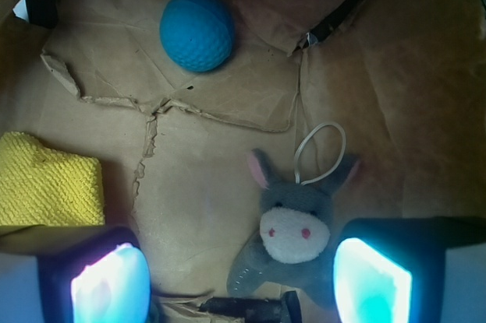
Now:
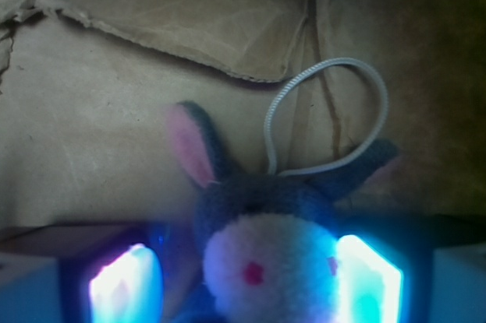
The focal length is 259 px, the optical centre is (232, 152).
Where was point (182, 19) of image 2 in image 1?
[236, 104]
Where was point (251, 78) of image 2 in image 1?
[273, 130]
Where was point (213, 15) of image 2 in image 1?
[251, 101]
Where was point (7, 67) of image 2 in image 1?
[156, 134]
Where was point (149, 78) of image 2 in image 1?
[223, 134]
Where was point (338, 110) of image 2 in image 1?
[316, 141]
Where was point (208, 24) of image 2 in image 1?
[249, 105]
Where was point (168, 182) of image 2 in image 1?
[237, 182]
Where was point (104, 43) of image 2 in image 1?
[200, 119]
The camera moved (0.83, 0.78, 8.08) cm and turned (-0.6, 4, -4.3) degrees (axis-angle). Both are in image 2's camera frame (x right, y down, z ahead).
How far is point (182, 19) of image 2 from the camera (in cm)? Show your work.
In image 1: (236, 104)
Lens distortion: small
With the camera's turn undone = (236, 104) rotated by (0.6, -4, 4.3) degrees = (222, 101)
Parallax in y = 101 - 19 = 82 px
Pixels from centre = 101 - 152 = -51 px
Depth = (focal length * move down - pixels from centre * move ahead) / parallax = (259 * 0.78 - (-51) * 8.08) / 82 = (202.02 - (-412.08)) / 82 = 614.1 / 82 = 7.5 cm
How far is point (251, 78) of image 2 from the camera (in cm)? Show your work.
In image 1: (273, 130)
Lens distortion: small
With the camera's turn undone = (273, 130) rotated by (0.6, -4, 4.3) degrees = (256, 130)
Parallax in y = 130 - 78 = 52 px
Pixels from centre = 130 - 152 = -22 px
Depth = (focal length * move down - pixels from centre * move ahead) / parallax = (259 * 0.78 - (-22) * 8.08) / 52 = (202.02 - (-177.76)) / 52 = 379.78 / 52 = 7.3 cm
